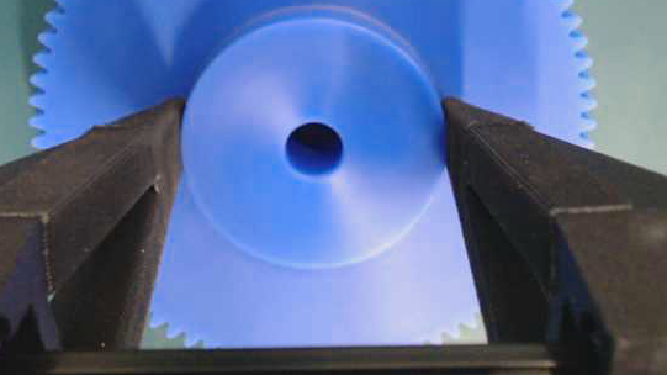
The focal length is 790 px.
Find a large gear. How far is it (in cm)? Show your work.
Position in the image: (327, 207)
Endpoints: (32, 97), (589, 87)
Apparent size = √((589 − 32)² + (97 − 87)²) = 557 px
Physical size ≈ 12.0 cm
Depth = focal length × physical size / apparent size = 790 × 12.0 / 557 = 17.0 cm
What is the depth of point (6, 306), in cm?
8.4
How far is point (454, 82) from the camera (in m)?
0.169
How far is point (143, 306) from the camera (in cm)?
13.9
